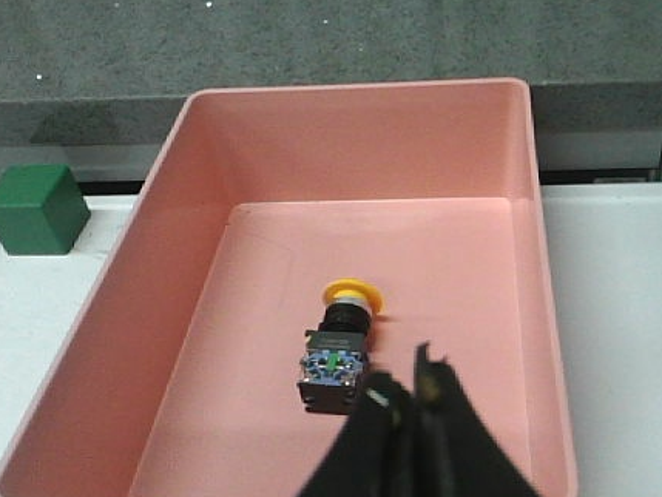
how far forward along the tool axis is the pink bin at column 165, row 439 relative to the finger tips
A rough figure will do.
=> About 27 cm along the axis.
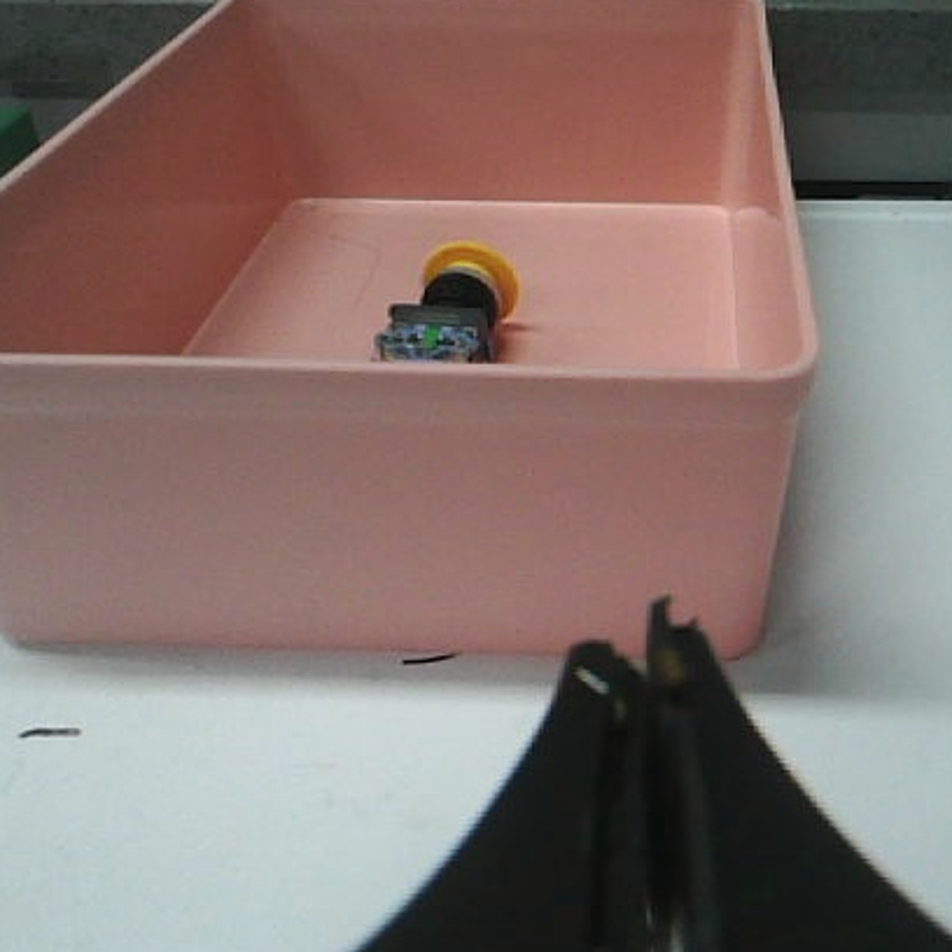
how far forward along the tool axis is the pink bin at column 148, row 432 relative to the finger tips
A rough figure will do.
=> About 16 cm along the axis.
